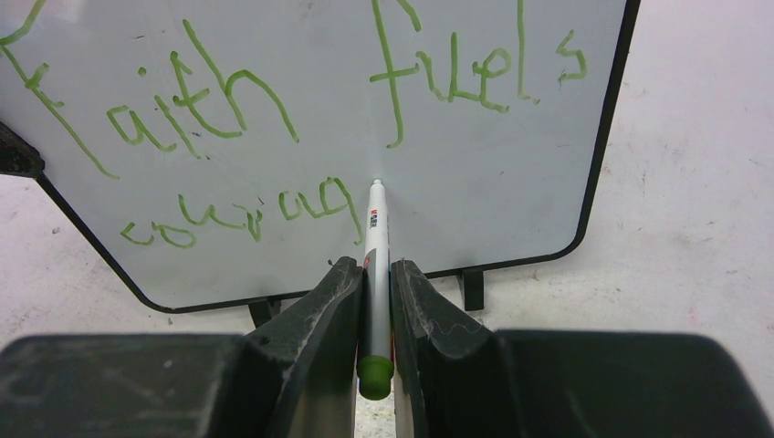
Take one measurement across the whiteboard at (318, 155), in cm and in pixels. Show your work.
Real span ≈ 28.5 cm
Edge pixels: (42, 155), (601, 155)
Apparent span = 601 - 42 = 559 px
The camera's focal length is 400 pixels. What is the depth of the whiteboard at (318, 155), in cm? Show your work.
Distance from the camera = focal length * real span / apparent span = 400 * 28.5 / 559 = 20.4 cm
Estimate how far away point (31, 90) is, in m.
0.177
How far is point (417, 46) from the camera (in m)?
0.170
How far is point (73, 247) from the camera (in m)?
0.333
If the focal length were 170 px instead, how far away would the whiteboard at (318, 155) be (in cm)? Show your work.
Distance from the camera = focal length * real span / apparent span = 170 * 28.5 / 559 = 8.7 cm
